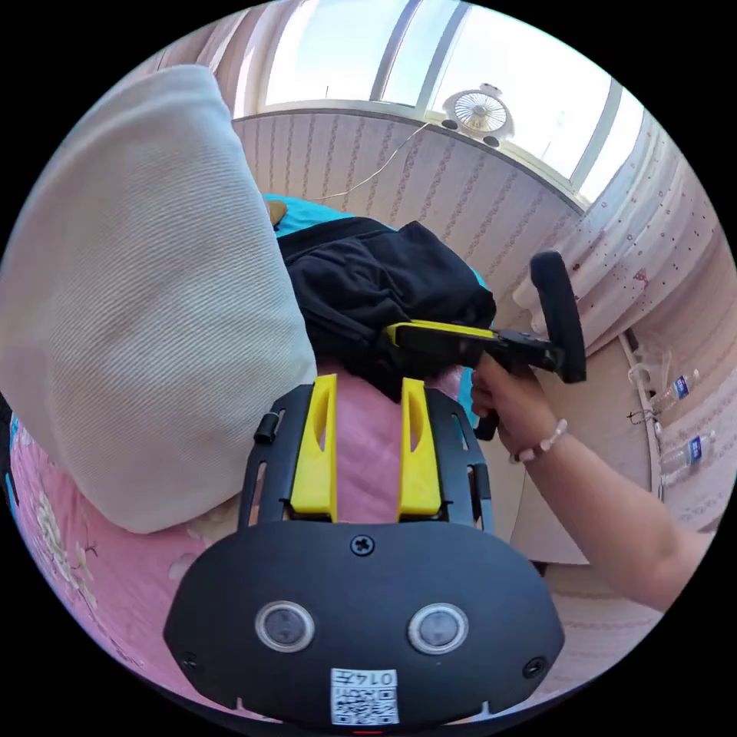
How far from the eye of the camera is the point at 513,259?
92.7 cm

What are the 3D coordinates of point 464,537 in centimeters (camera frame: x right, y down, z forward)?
(2.6, 4.4, 4.6)

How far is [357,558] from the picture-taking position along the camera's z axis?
0.043 m

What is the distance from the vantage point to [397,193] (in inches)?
36.14

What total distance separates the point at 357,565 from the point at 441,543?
2.3 centimetres

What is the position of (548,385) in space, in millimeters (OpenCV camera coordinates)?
(1177, 62, 1156)

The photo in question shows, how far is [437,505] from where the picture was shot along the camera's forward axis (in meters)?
0.062

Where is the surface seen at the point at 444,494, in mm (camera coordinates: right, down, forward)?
(25, 40, 65)

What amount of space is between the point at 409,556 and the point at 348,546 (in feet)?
0.052

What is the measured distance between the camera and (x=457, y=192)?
79.6 cm

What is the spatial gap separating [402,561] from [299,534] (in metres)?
0.028

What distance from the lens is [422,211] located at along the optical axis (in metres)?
0.947

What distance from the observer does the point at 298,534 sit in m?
0.048

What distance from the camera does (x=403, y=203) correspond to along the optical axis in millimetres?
951

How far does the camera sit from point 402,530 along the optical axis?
0.049 m

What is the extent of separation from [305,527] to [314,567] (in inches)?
0.46
